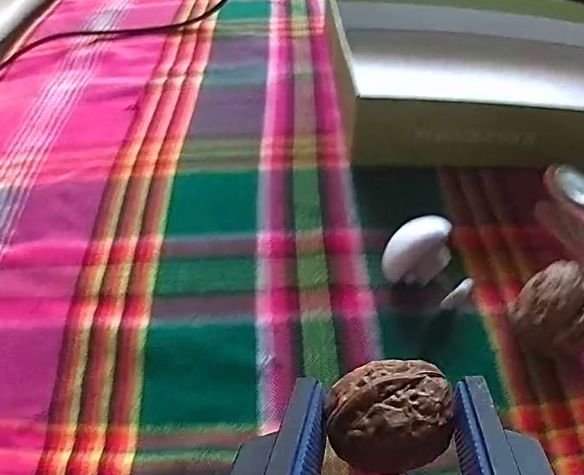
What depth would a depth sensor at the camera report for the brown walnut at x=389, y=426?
10.0 centimeters

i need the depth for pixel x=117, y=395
15.0 centimeters

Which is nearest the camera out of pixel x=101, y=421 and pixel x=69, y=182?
Pixel x=101, y=421

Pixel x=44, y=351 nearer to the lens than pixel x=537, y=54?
Yes

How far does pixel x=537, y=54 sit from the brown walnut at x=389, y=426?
29.1 centimeters

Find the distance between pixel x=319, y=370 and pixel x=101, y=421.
7.0 centimeters

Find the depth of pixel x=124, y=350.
16.1 centimeters

